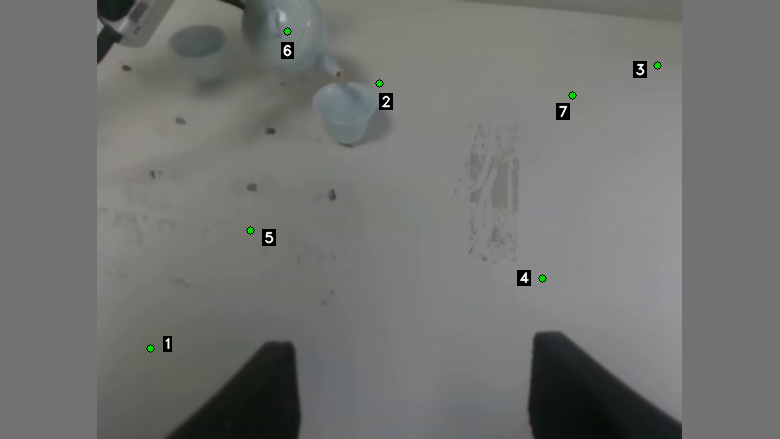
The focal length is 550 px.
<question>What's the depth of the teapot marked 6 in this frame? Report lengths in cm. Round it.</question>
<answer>around 47 centimetres</answer>
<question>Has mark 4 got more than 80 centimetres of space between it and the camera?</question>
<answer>no</answer>
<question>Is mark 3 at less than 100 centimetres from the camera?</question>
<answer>yes</answer>
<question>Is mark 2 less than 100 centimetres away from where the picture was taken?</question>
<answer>yes</answer>
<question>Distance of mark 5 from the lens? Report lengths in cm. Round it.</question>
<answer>around 47 centimetres</answer>
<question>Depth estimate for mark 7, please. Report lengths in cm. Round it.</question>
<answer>around 58 centimetres</answer>
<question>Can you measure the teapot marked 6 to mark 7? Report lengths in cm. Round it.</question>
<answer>around 30 centimetres</answer>
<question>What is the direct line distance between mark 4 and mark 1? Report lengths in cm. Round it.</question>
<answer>around 30 centimetres</answer>
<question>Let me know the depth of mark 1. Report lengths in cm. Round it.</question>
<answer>around 40 centimetres</answer>
